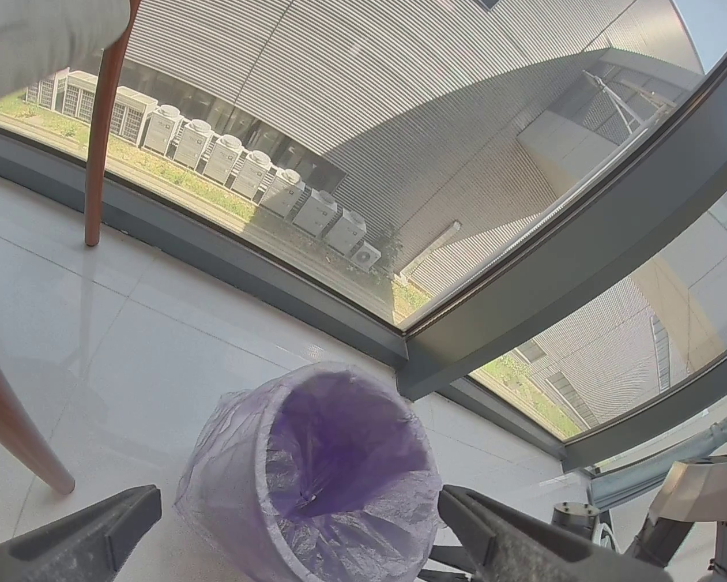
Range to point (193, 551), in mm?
Approximately 245 mm

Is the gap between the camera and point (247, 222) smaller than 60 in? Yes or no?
Yes

